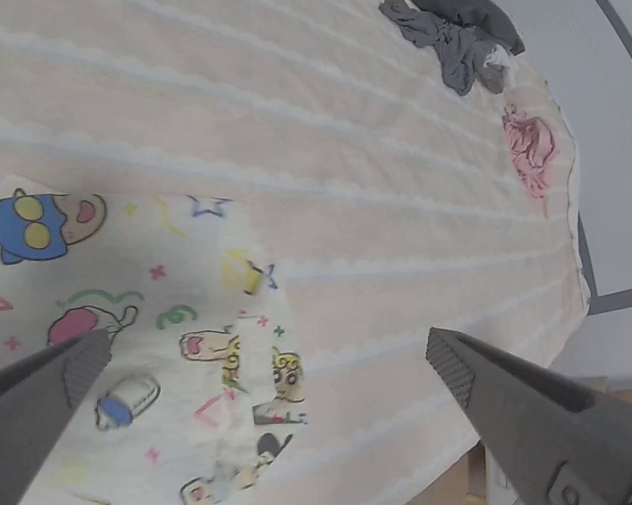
measured depth of the point at 136,320 ... 16.3 centimetres
the point at 502,294 compared to the point at 184,24, nearer ... The point at 184,24
camera range to the point at 198,81 ... 25.0 centimetres
camera-to-point at 32,259 distance ... 13.0 centimetres
viewer distance to the point at 40,89 ... 16.6 centimetres
